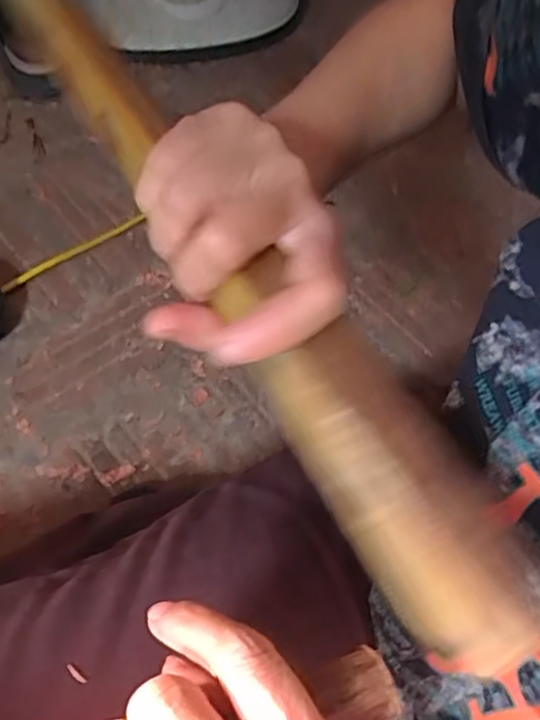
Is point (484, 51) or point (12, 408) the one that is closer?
point (484, 51)

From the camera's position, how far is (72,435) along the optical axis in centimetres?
55.2

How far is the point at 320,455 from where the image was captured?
0.722 ft

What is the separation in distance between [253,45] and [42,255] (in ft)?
1.269

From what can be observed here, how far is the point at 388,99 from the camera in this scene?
36.2cm

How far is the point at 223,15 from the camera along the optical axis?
0.814 metres

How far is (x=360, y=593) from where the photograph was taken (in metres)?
0.296

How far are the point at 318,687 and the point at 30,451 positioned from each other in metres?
0.411

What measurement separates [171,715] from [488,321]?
0.197 metres

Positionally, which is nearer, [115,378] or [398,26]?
[398,26]

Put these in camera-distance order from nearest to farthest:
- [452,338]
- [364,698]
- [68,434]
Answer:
[364,698] < [68,434] < [452,338]

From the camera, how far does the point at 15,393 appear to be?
57.1 cm

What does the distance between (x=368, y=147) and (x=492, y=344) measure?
0.137m

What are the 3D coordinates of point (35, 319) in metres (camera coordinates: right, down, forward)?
(-0.217, -0.036, 0.611)

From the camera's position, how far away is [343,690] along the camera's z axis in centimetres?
19.0

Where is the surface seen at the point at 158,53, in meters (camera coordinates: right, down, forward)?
(-0.127, -0.348, 0.773)

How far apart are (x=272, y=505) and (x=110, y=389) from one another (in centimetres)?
29.8

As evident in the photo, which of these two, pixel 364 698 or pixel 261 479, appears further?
pixel 261 479

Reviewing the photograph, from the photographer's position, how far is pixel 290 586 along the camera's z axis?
28.9 cm

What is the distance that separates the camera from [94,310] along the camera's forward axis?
0.621 metres

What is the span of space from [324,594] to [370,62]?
27.0 centimetres

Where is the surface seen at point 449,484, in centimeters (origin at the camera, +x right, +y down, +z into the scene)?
(5.8, 4.1, 20.8)

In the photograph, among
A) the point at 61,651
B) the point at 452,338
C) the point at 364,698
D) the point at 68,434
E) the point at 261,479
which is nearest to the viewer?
the point at 364,698
